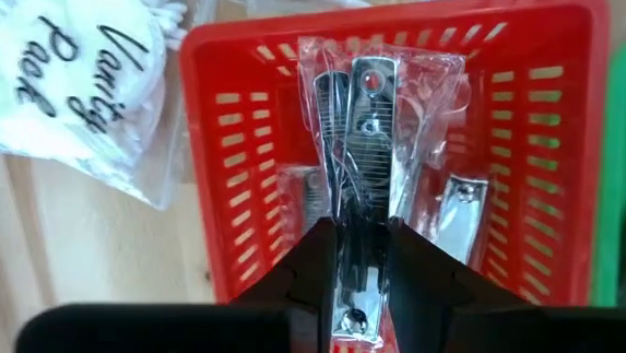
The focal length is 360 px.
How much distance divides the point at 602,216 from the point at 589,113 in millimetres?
83

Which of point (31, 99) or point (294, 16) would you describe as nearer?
point (294, 16)

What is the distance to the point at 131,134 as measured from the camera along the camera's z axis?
151mm

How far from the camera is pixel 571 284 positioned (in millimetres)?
101

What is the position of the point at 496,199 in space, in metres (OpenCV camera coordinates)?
(0.075, 0.009, 0.141)

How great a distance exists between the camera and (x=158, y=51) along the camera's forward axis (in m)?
0.145

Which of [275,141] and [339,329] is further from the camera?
[275,141]

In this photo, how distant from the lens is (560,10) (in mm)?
85

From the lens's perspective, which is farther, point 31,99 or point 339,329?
point 31,99

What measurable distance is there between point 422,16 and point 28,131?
0.158 meters

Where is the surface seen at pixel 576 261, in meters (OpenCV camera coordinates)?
(0.076, 0.024, 0.098)

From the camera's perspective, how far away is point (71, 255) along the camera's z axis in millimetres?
192

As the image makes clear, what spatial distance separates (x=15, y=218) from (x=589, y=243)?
0.830 feet

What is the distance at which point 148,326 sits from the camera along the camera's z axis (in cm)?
3.5

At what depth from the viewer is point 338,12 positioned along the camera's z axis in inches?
3.75

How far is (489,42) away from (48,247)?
0.229 meters

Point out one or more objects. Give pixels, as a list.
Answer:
- clear wrapper (356, 181)

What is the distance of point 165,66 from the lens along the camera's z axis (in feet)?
0.494
